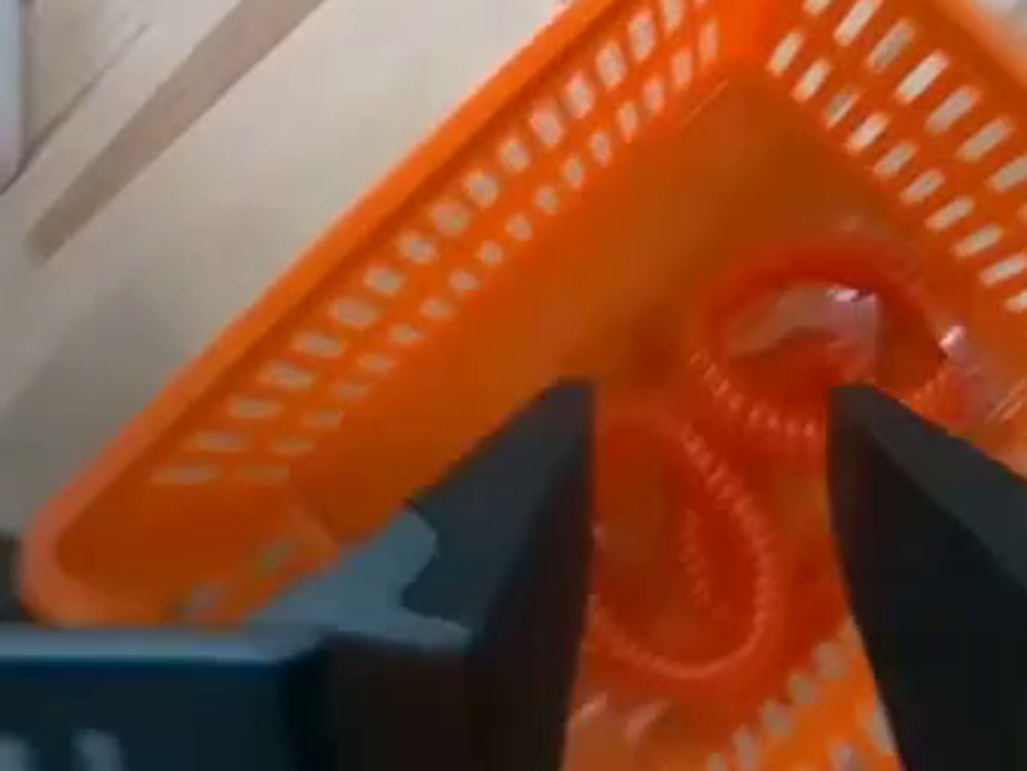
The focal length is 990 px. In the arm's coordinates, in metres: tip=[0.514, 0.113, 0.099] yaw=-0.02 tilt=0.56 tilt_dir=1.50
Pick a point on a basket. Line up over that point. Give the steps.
Basket: pixel (775, 89)
Going straight down, the gripper lands at: (689, 448)
Offset right in the picture ≈ 0.018 m
Offset up in the picture ≈ 0.066 m
Picture right, in the arm's axes = (cos(yaw), sin(yaw)) = (cos(-0.02), sin(-0.02)) = (1.000, -0.020)
Picture up, in the arm's axes = (-sin(yaw), cos(yaw)) = (0.020, 1.000)
Move = offset right × picture right + offset up × picture up = 0.018 × (1.000, -0.020) + 0.066 × (0.020, 1.000) = (0.019, 0.066) m
New position = tip + move = (0.514, 0.113) + (0.019, 0.066) = (0.533, 0.179) m
Distance to move = √(0.019² + 0.066²) = 0.069 m
Already lined up (within 0.02 m)? 0.069 ≥ 0.02, so no
